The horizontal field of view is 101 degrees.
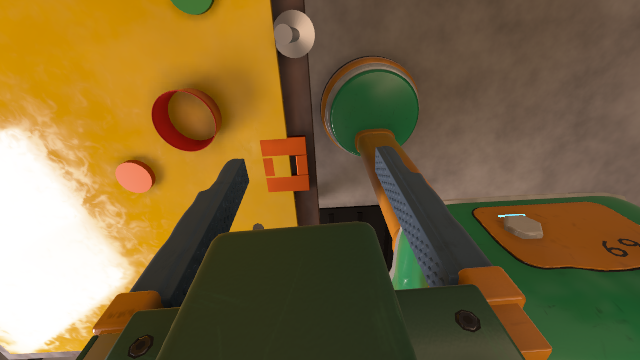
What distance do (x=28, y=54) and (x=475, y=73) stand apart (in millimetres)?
1392

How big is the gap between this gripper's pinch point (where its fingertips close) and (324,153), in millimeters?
1172

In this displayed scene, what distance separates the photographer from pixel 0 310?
72.9cm

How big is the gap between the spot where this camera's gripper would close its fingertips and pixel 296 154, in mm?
358

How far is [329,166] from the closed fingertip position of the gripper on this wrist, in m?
1.203

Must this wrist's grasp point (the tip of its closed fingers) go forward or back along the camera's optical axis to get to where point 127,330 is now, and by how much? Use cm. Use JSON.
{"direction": "back", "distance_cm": 11.0}

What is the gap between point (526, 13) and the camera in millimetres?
1060

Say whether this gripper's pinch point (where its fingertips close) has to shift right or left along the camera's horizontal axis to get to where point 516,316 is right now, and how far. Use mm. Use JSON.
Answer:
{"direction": "right", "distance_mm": 54}

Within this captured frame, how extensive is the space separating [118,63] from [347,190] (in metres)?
1.137

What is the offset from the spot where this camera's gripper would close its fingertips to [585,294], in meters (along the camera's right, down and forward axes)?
(0.182, 0.086, 0.008)

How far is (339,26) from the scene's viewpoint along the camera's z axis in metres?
1.071

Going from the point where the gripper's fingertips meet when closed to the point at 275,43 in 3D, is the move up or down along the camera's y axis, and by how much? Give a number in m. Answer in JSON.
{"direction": "up", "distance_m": 0.211}

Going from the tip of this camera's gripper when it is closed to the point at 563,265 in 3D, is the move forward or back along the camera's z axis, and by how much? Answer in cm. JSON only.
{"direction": "forward", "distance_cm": 2.9}

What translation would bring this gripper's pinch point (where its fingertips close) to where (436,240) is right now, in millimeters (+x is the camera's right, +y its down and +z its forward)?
(45, 30, -79)

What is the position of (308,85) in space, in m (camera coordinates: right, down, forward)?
(-0.020, -0.168, 0.472)

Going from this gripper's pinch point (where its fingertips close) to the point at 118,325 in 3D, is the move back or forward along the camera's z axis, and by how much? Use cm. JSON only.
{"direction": "back", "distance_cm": 10.0}

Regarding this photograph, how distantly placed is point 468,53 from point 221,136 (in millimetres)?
1122

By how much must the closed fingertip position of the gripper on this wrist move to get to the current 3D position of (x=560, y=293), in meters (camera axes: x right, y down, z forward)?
(0.167, 0.086, 0.010)

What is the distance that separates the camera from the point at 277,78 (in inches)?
17.90

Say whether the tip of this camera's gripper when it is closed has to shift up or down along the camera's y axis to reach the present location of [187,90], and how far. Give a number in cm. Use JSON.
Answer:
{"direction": "up", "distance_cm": 13.6}
